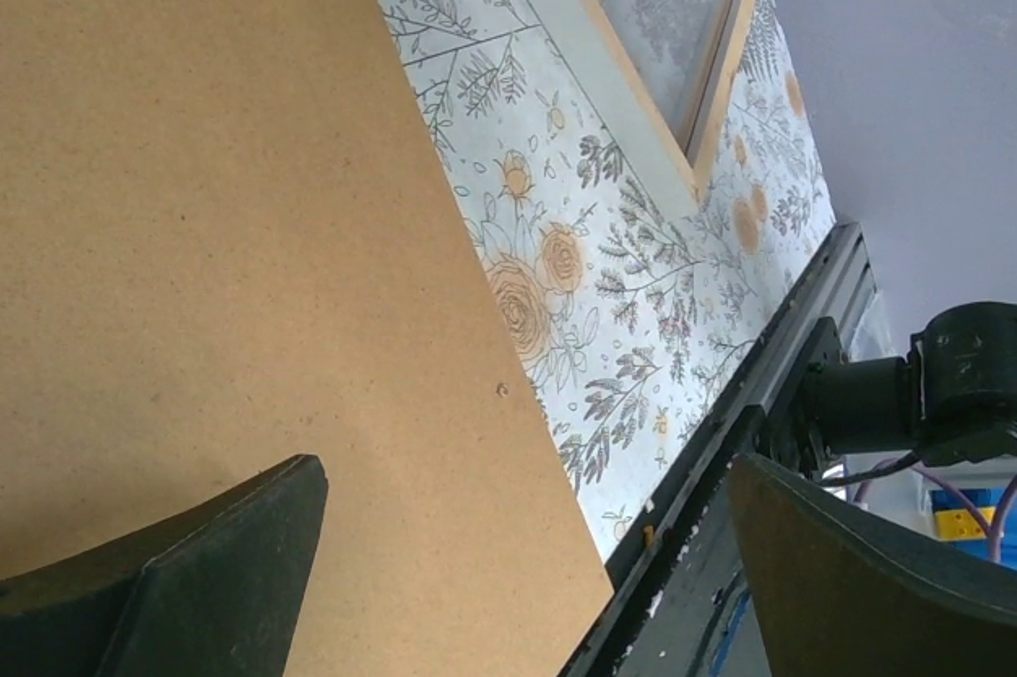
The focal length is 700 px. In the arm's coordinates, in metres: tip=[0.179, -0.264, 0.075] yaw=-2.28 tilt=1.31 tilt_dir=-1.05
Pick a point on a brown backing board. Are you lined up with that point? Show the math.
Brown backing board: pixel (169, 297)
Spot straight below the gripper: (343, 483)
Error right in the image ≈ -0.052 m
Error up in the image ≈ 0.037 m
Image right, in the arm's axes = (cos(yaw), sin(yaw)) = (cos(-2.28), sin(-2.28)) = (-0.651, -0.759)
Image up, in the arm's axes = (-sin(yaw), cos(yaw)) = (0.759, -0.651)
Move = error right × image right + error up × image up = -0.052 × (-0.651, -0.759) + 0.037 × (0.759, -0.651) = (0.062, 0.015) m
Goal = tip + move = (0.179, -0.264) + (0.062, 0.015) = (0.241, -0.249) m
Length of the move = √(0.062² + 0.015²) = 0.064 m
Lined up (within 0.02 m)? 0.064 ≥ 0.02, so no
